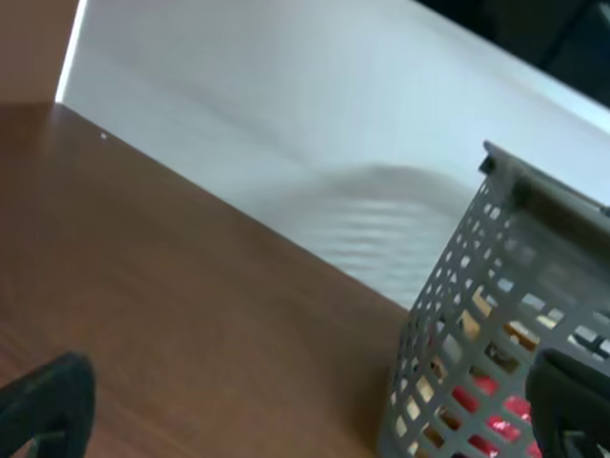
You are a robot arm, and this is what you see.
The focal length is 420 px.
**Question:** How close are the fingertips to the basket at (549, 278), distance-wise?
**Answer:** About 21.7 cm.

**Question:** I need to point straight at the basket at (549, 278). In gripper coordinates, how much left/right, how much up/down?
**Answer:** Right by 14.1 cm, down by 7.2 cm.

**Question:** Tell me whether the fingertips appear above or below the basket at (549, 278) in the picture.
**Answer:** Below.

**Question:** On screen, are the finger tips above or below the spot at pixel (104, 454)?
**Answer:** Above.

